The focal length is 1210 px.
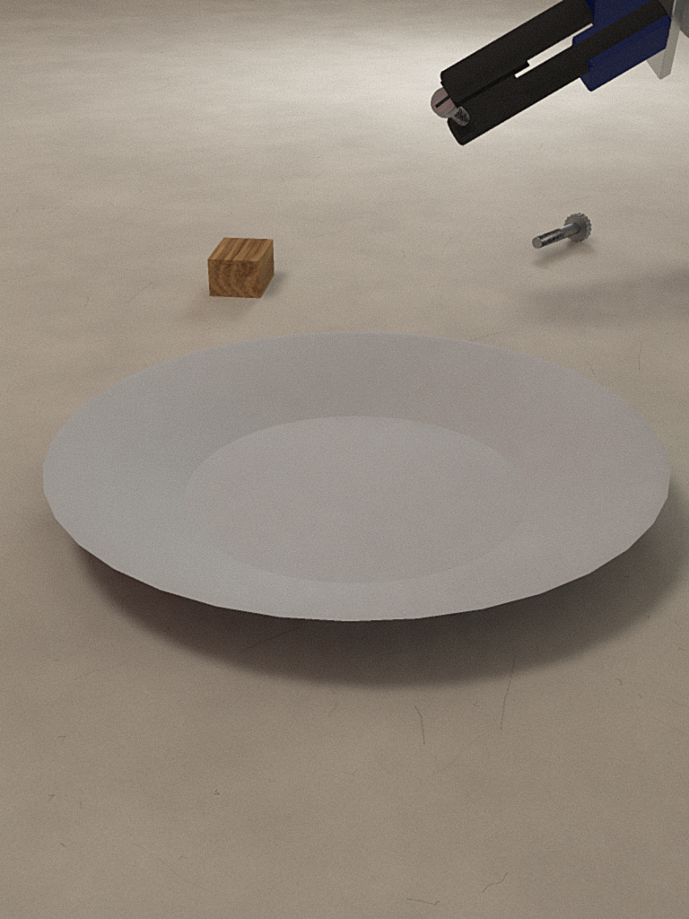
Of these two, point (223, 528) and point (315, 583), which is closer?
point (315, 583)

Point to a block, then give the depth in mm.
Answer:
[240,267], 543 mm

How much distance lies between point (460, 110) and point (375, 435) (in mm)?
150

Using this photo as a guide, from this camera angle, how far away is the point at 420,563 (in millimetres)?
342

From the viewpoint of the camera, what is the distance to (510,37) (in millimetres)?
457

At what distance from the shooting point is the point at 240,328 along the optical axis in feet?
1.694

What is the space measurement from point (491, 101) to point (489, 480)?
0.611ft

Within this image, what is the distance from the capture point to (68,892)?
0.793 ft

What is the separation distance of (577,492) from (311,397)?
11.1 cm

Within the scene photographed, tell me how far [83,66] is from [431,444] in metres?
0.816

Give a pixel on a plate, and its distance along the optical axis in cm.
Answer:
(356, 476), 38.8 cm

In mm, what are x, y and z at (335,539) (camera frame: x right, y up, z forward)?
(-2, -23, 354)

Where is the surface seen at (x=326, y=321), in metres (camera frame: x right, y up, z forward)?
(-0.008, 0.060, 0.522)

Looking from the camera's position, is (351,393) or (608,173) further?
(608,173)

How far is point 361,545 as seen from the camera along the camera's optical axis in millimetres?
351

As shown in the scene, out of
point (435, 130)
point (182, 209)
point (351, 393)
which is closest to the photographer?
point (351, 393)

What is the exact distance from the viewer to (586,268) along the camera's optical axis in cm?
58.3

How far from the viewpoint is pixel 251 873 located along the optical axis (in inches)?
9.67

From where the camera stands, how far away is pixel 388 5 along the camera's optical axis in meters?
1.466
